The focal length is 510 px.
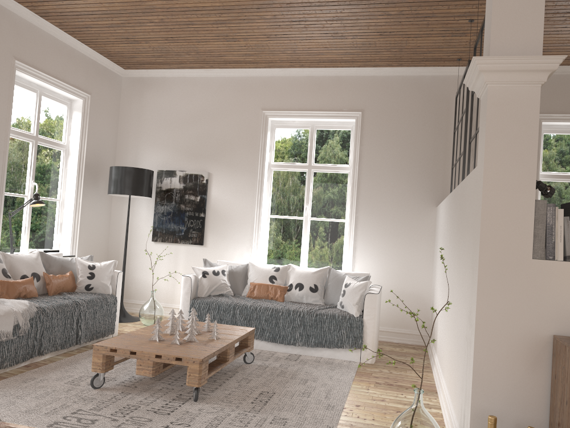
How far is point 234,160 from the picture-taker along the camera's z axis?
6.20 m

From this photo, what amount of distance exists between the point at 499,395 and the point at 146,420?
189 cm

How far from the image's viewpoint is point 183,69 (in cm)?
634

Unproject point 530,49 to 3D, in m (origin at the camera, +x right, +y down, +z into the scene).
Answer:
(1.15, -0.76, 2.36)

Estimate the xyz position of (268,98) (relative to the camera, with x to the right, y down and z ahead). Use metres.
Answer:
(-0.20, -1.40, 6.15)

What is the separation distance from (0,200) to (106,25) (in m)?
2.00

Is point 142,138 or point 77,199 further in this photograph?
point 142,138

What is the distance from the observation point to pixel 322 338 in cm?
465

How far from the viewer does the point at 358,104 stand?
5.89 meters

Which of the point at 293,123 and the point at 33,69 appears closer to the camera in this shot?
the point at 33,69

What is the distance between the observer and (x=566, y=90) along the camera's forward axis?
5.40 m

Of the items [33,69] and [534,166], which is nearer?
[534,166]

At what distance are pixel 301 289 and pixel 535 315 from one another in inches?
118

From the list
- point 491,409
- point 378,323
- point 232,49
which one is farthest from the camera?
point 232,49

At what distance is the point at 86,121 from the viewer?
595 cm

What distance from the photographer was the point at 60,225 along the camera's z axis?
5.85 metres

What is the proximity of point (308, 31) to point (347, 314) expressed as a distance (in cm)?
273

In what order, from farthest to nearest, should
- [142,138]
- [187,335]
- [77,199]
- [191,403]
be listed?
[142,138] > [77,199] > [187,335] > [191,403]

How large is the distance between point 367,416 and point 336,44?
362cm

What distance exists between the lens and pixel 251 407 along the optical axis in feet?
10.5

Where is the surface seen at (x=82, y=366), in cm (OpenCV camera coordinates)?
(-154, 116, 385)

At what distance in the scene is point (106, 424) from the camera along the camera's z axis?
9.09 feet

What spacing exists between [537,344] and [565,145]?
4.03m
